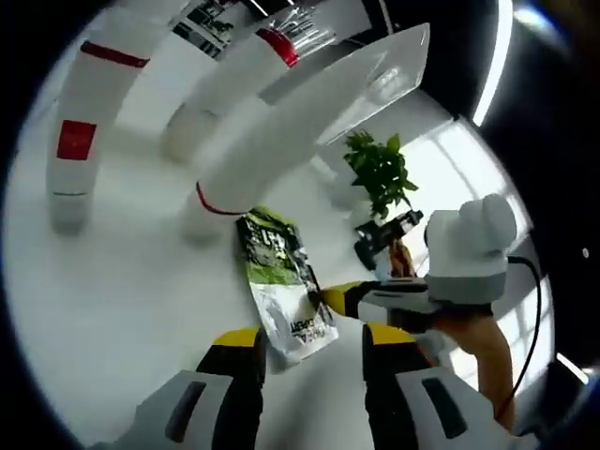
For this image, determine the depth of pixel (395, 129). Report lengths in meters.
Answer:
Roughly 1.998 meters
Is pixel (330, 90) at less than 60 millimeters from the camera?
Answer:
No
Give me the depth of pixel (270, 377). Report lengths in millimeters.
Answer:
Roughly 107 millimeters
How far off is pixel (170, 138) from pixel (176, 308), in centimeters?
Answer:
Roughly 13.2 centimeters
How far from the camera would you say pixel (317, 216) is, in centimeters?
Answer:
Roughly 42.0 centimeters
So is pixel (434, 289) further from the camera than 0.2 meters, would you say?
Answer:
No
